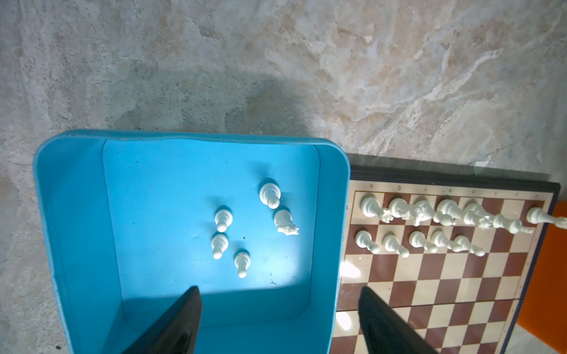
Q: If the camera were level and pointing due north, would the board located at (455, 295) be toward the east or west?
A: East
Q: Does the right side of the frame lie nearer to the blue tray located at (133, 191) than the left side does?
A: No
